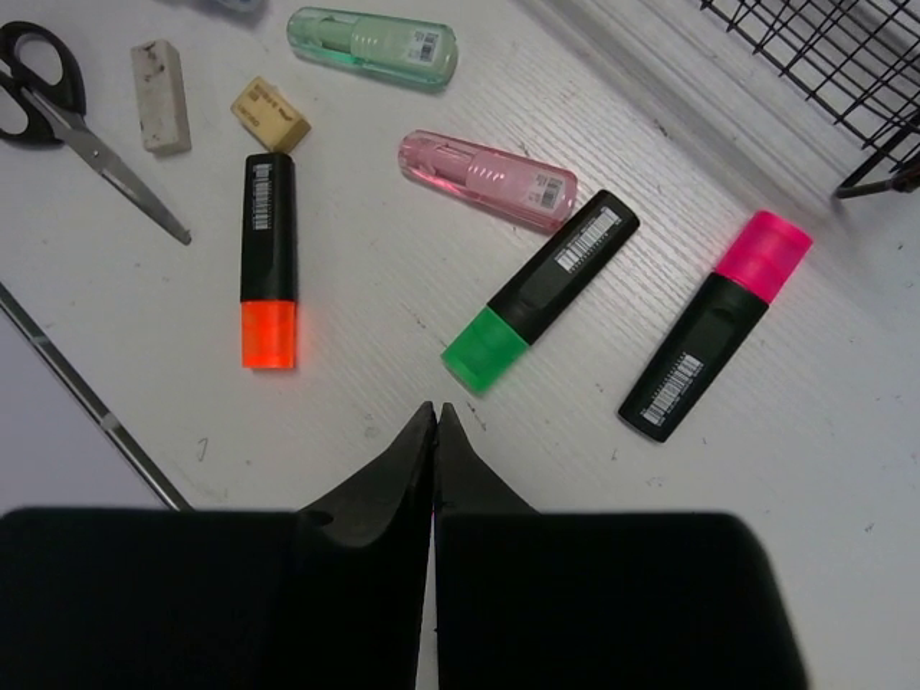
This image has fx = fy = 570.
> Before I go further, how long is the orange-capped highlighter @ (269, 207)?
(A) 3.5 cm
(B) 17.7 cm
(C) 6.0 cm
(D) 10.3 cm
D
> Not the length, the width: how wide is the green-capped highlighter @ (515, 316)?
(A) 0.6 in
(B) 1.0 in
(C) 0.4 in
B
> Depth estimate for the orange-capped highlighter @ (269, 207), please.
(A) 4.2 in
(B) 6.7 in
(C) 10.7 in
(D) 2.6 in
C
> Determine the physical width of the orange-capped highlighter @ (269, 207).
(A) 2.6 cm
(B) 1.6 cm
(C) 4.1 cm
A
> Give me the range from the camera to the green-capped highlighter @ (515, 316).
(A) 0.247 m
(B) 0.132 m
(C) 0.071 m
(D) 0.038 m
A
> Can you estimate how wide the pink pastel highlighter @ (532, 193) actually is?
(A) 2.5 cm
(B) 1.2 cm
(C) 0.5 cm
A
